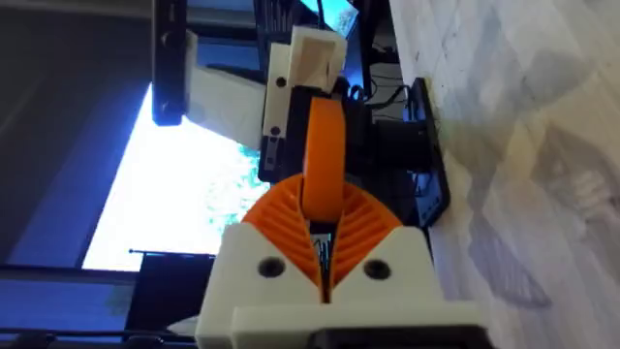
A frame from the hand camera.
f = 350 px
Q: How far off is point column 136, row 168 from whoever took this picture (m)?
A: about 2.88m
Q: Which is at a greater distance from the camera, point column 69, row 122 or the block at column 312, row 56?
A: point column 69, row 122
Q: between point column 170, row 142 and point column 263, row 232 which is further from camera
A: point column 170, row 142
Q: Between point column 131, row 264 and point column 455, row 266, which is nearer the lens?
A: point column 455, row 266
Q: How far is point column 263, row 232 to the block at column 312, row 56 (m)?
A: about 0.14m
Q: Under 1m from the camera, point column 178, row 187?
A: nope
